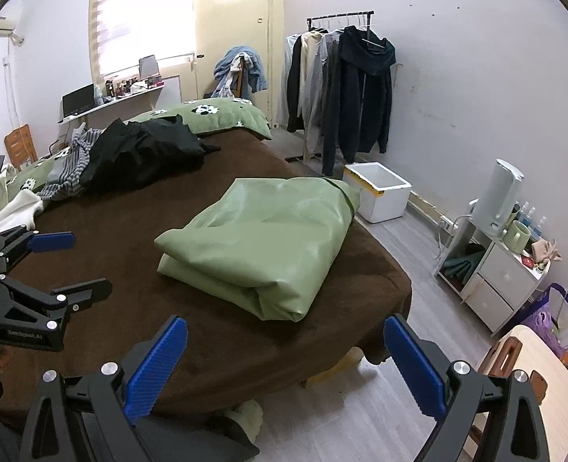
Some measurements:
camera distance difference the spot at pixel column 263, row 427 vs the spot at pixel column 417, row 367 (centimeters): 45
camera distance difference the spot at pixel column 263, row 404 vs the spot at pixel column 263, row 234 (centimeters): 19
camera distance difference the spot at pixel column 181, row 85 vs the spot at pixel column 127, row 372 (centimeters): 196
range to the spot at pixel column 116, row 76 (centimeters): 160
